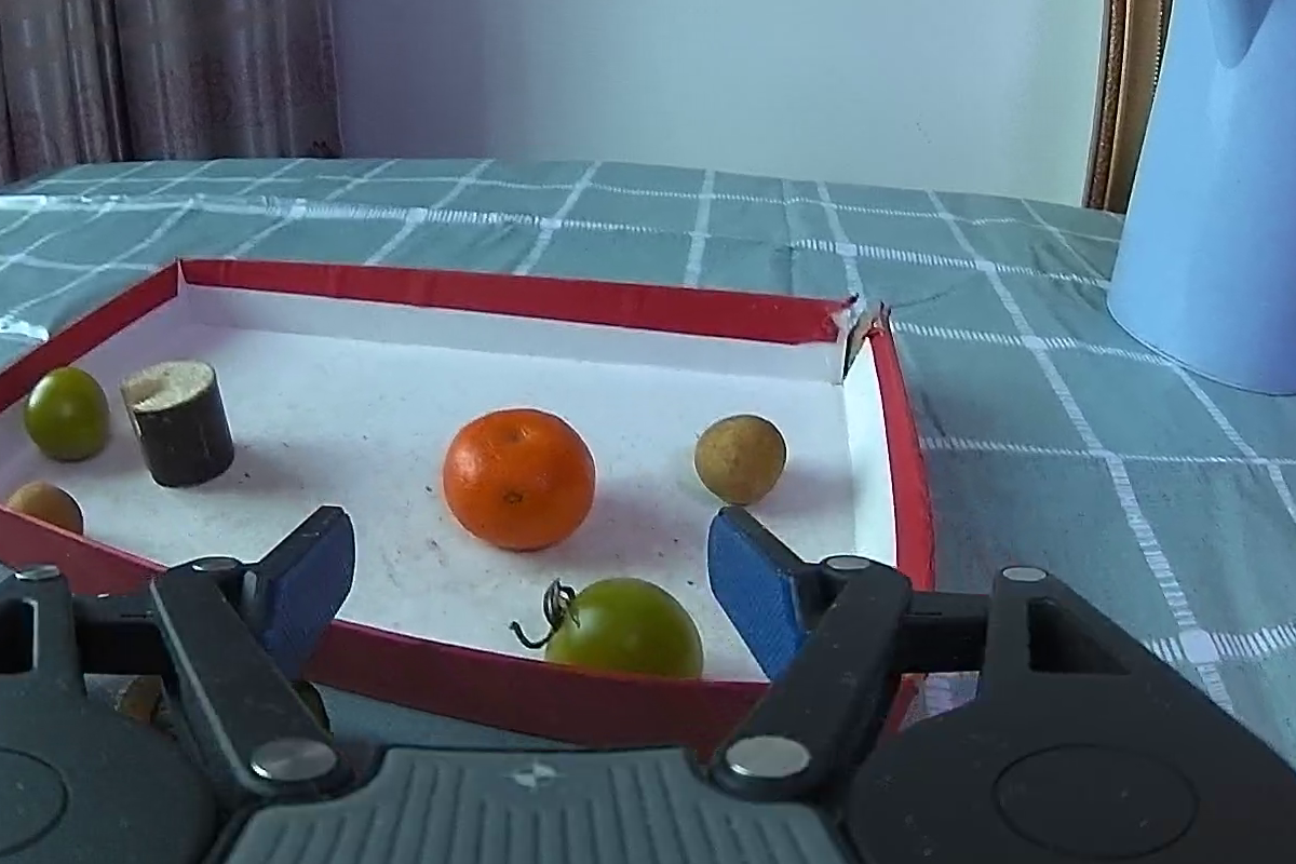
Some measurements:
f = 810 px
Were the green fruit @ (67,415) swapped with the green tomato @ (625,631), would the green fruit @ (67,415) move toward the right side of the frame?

yes

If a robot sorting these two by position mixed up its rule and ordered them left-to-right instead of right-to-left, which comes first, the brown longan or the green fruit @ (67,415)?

the green fruit

